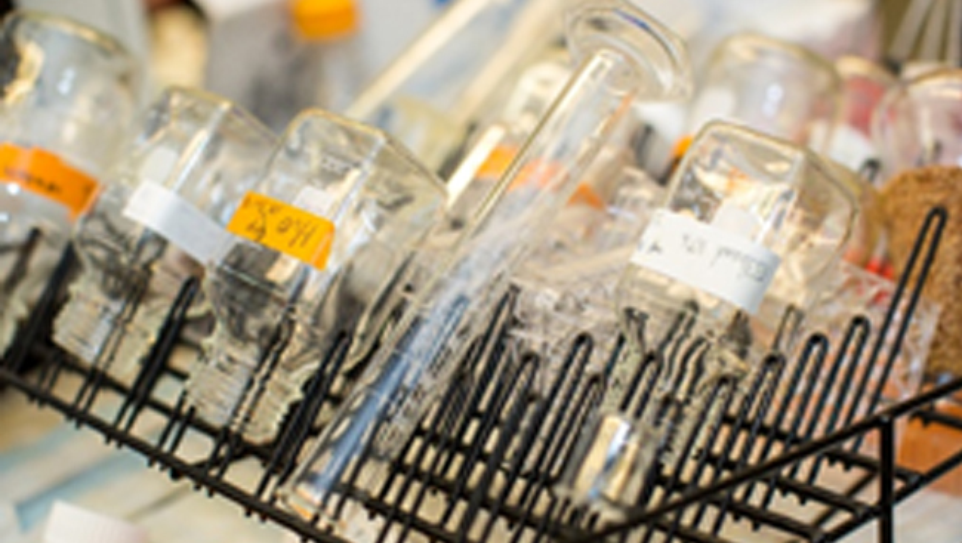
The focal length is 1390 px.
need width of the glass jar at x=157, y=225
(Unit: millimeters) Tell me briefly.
The glass jar at x=157, y=225 has a width of 50 mm.

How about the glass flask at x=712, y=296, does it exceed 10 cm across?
No.

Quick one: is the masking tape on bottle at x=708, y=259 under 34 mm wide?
Yes.

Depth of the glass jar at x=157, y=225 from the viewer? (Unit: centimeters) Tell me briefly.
The glass jar at x=157, y=225 appears at a camera distance of 51.8 cm.

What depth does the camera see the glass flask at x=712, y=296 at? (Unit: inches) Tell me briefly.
The distance between the lens and the glass flask at x=712, y=296 is 18.6 in.

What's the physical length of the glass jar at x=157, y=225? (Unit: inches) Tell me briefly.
The longest side of the glass jar at x=157, y=225 is approximately 4.6 in.

